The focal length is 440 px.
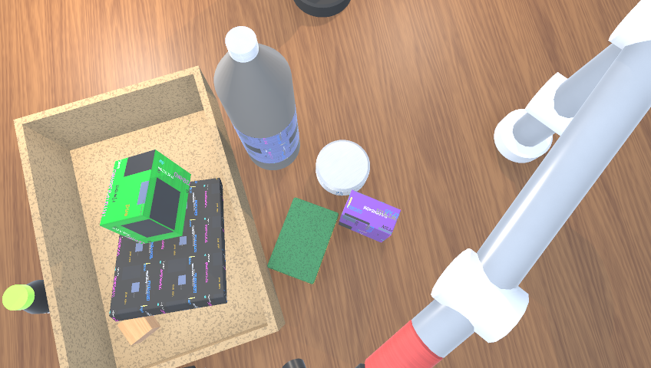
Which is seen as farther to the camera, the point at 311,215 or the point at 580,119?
the point at 311,215

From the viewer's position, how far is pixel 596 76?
478mm

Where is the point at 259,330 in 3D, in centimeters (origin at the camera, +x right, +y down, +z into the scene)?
(-8.1, 18.0, 53.6)

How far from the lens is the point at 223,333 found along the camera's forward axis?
0.645 metres

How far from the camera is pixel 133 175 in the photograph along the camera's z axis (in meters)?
0.567

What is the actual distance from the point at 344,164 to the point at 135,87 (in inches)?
12.62

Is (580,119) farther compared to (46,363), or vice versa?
(46,363)

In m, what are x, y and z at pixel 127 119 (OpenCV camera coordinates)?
(-0.308, -0.100, 0.675)

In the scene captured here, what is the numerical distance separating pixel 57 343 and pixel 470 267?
491mm

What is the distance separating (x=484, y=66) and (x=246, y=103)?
47.7 cm

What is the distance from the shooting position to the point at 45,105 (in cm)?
72.8

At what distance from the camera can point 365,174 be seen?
0.673 m

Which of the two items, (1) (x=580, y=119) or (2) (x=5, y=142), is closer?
(1) (x=580, y=119)

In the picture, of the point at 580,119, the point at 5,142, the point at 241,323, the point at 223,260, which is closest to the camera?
the point at 580,119

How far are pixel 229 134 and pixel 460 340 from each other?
0.475 meters

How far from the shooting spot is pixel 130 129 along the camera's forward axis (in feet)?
2.328

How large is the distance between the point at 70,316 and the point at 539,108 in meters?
0.672

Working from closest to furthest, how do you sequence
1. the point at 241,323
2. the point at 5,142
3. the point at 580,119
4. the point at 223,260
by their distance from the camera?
the point at 580,119 → the point at 223,260 → the point at 241,323 → the point at 5,142

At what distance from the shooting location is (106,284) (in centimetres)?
65.9

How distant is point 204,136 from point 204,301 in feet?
0.920

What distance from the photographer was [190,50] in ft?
2.482

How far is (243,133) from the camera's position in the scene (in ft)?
1.828

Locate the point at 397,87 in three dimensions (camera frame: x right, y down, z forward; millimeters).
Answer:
(123, -167, 746)
